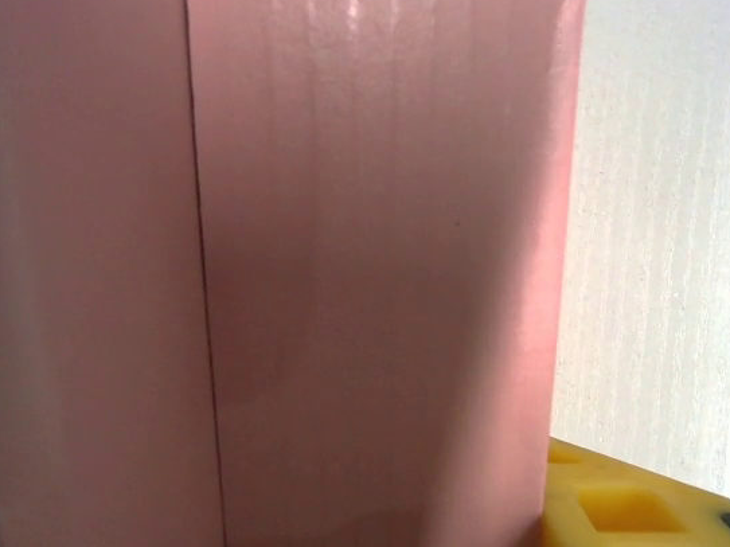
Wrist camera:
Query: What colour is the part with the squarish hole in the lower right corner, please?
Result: Yellow
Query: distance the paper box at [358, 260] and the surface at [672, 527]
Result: 48 millimetres.
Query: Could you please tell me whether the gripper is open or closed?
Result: Can't tell from this view
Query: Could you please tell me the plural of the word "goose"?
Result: Geese
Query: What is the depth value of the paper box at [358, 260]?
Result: 58 millimetres.
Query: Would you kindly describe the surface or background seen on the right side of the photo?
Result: It is a pale, whitish surface with faint streaks and a slightly rough texture.
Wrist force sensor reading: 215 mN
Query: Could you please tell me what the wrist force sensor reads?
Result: 215 mN
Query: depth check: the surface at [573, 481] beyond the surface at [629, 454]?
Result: No.
